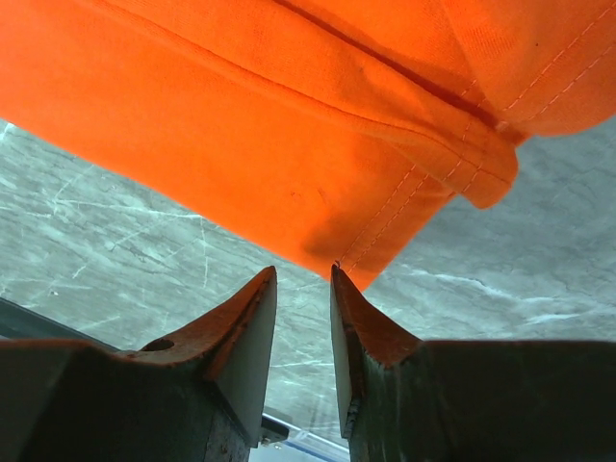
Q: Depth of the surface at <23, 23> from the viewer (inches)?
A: 4.9 inches
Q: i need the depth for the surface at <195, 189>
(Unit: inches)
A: 6.3 inches
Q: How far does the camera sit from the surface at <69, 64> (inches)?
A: 5.2 inches
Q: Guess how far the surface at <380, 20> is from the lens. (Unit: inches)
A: 3.9 inches
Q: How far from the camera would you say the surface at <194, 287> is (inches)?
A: 9.5 inches
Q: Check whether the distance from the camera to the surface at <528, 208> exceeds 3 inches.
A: yes
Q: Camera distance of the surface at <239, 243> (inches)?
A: 7.7 inches
